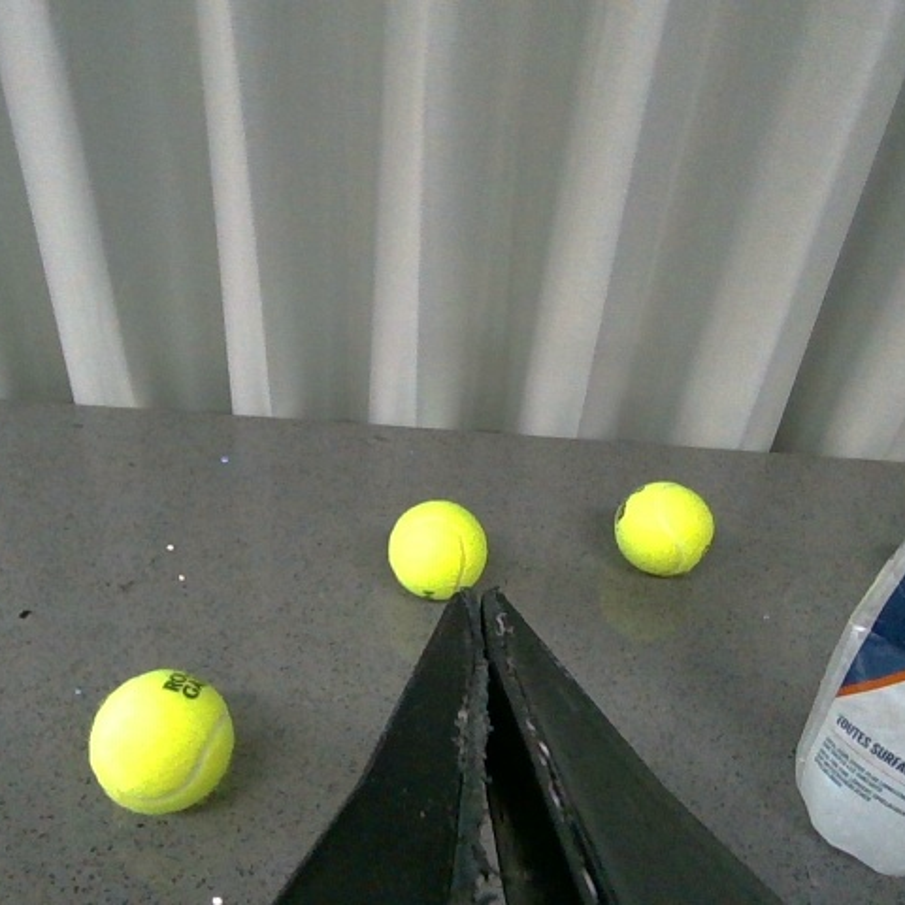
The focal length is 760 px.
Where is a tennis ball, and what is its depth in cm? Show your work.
Position in the image: (161, 743)
Edge pixels: (89, 741), (232, 741)
Apparent size = 232 - 89 = 143 px
Actual size ~ 6.7 cm
Distance from the camera = focal length * actual size / apparent size = 760 * 6.7 / 143 = 35.6 cm
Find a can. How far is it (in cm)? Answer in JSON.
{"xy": [898, 755], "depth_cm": 33.7}
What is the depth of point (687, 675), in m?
0.48
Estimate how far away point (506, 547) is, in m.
0.58
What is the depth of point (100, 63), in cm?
58.3
